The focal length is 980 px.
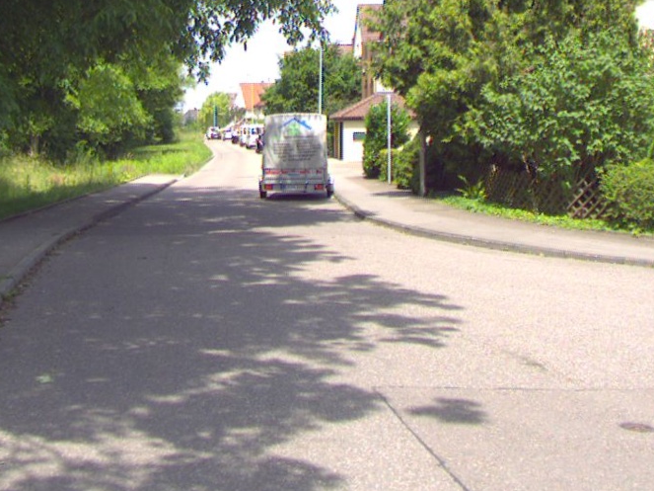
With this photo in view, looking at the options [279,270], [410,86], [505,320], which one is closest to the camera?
[505,320]

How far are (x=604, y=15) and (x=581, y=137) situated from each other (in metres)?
4.78

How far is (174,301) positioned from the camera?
935 cm

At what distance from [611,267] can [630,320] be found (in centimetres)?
418

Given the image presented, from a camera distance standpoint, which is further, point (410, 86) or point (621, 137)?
point (410, 86)

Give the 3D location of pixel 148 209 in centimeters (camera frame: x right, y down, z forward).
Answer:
(-394, -74, 2144)

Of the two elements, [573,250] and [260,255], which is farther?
[573,250]

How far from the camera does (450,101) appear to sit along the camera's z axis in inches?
819

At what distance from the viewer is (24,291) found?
9626 mm

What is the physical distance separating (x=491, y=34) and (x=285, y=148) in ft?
22.3

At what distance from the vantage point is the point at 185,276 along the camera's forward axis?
1117cm

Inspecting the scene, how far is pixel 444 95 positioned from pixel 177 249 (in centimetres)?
893

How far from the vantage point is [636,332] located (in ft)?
29.8

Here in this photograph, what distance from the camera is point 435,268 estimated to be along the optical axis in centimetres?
1277

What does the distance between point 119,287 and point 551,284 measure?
5.01 m

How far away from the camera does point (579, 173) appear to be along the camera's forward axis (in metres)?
17.9

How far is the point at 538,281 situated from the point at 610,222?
5.08 meters

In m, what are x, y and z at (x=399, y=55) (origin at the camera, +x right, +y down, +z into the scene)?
(1.56, -4.05, 22.11)

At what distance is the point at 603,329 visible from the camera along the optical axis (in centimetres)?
913

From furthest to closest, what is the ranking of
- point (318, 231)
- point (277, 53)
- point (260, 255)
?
1. point (277, 53)
2. point (318, 231)
3. point (260, 255)

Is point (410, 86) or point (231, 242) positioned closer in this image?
point (231, 242)

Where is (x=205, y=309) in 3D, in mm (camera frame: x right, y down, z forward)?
(-1130, 570, 9068)

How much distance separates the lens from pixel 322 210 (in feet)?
67.1
